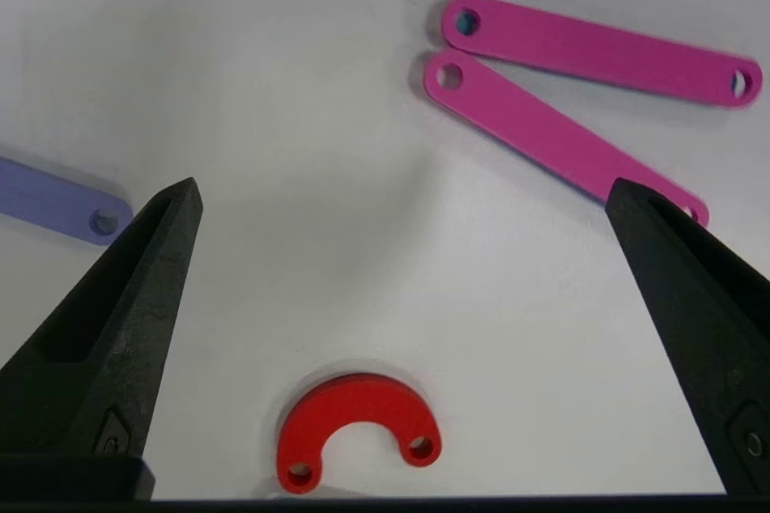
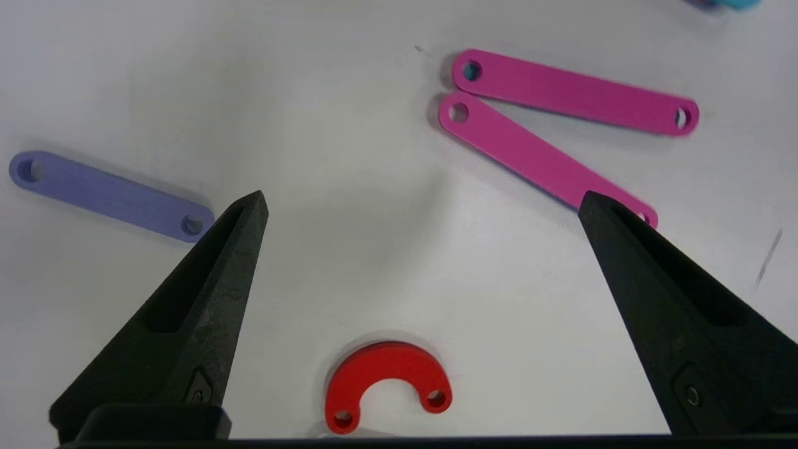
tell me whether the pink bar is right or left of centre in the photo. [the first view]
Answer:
right
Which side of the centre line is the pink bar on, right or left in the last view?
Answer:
right
